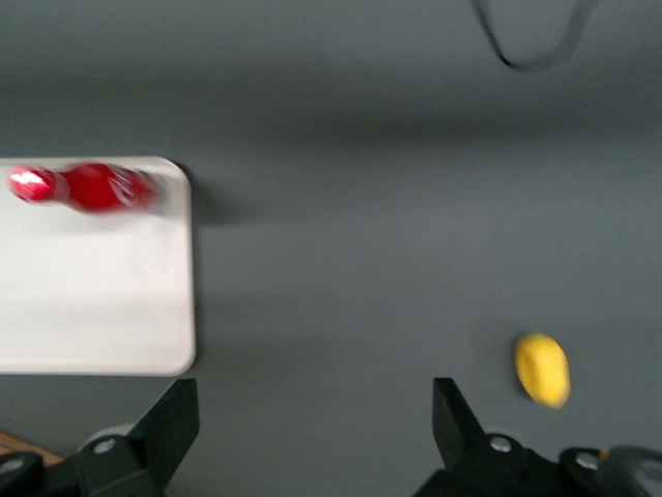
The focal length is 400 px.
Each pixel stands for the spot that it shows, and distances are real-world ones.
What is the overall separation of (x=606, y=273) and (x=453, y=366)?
0.714ft

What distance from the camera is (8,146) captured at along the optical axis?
47.1 cm

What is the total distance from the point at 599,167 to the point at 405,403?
369mm

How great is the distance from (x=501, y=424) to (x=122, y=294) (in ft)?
1.63

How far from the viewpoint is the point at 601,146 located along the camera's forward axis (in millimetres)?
468

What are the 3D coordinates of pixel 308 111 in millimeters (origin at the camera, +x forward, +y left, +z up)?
(465, 31, 161)

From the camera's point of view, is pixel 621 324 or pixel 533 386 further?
pixel 621 324

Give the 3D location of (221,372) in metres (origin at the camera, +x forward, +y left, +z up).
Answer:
(0.495, 0.142, -0.153)

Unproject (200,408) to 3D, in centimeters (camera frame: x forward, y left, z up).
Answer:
(50.0, 17.1, -20.1)

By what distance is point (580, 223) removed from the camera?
1.563 feet

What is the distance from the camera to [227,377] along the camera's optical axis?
19.51 inches

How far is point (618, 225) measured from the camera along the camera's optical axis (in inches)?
18.77

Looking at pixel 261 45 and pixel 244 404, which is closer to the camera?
pixel 261 45

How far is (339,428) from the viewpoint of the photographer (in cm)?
50.0

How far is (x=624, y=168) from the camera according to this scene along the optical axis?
0.47 m

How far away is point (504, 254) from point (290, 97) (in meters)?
0.32

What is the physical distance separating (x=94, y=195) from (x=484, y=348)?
460mm

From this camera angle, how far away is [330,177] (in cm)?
47.2

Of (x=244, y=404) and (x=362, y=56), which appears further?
(x=244, y=404)

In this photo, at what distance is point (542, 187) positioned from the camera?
0.47 m

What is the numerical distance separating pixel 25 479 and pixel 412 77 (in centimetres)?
47.7
